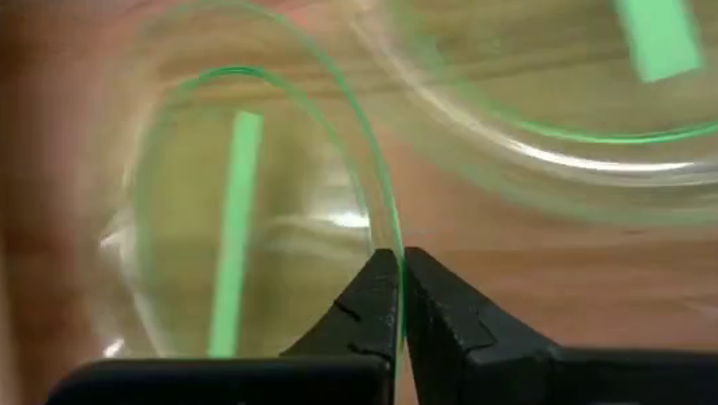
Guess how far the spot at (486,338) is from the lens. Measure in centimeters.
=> Looks like 6 cm.
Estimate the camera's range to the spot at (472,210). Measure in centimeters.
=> Its depth is about 13 cm.
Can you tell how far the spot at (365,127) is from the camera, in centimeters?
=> 14 cm, roughly.
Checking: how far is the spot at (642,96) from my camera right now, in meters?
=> 0.11 m or so.
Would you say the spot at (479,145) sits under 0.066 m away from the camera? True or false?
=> False.
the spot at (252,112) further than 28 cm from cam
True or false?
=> False.
